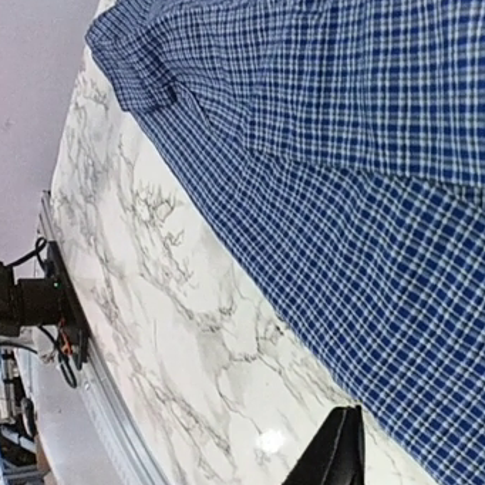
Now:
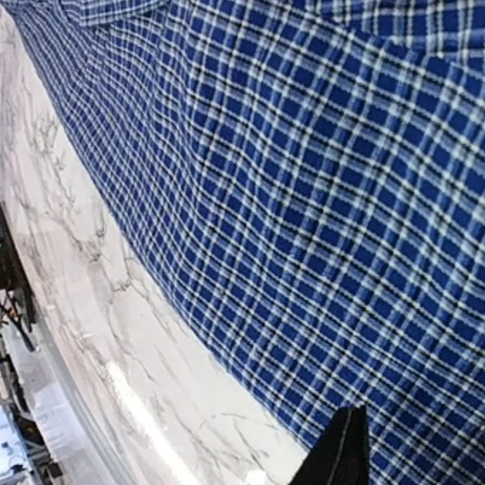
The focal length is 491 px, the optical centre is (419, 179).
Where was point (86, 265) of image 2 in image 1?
[195, 332]
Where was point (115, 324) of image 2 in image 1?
[226, 387]
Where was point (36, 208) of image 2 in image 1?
[123, 266]
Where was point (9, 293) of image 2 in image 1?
[61, 330]
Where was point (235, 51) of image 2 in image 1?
[437, 231]
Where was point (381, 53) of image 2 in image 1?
out of view
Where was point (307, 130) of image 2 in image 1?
out of view
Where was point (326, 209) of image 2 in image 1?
out of view
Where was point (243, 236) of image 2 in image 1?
[425, 347]
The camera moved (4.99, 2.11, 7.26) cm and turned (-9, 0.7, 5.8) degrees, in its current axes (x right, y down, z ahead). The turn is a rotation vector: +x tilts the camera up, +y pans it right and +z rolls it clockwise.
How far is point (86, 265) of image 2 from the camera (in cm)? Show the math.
Same point in image 1: (195, 332)
Lens distortion: too large to triangulate
Depth ≈ 24.3 cm
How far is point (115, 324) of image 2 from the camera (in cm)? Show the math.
Same point in image 1: (226, 387)
Lens distortion: too large to triangulate
Depth ≈ 22.5 cm
